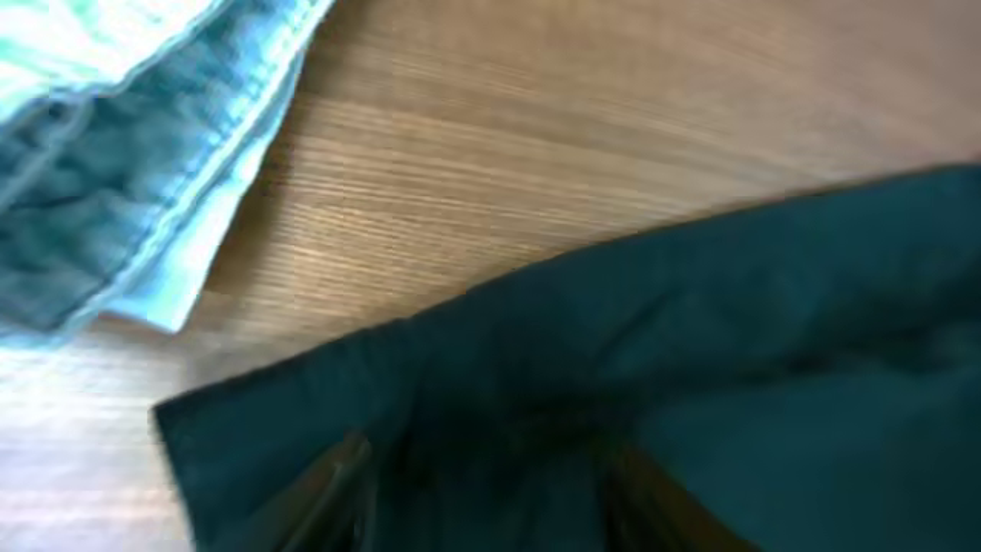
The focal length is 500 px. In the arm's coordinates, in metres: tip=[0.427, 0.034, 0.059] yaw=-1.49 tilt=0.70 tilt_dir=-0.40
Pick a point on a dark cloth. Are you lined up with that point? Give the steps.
Dark cloth: at (690, 353)
Where the gripper would land, going straight down: (412, 414)
Offset right in the image ≈ 0.112 m
Offset up in the image ≈ 0.020 m
Image right, in the arm's axes = (cos(yaw), sin(yaw)) = (cos(-1.49), sin(-1.49)) = (0.081, -0.997)
Image up, in the arm's axes = (-sin(yaw), cos(yaw)) = (0.997, 0.081)
Move = offset right × image right + offset up × image up = 0.112 × (0.081, -0.997) + 0.020 × (0.997, 0.081) = (0.029, -0.110) m
Goal = tip + move = (0.427, 0.034) + (0.029, -0.110) = (0.456, -0.076) m
Length of the move = √(0.029² + (-0.110)²) = 0.114 m
Lined up (within 0.02 m)? 0.114 ≥ 0.02, so no
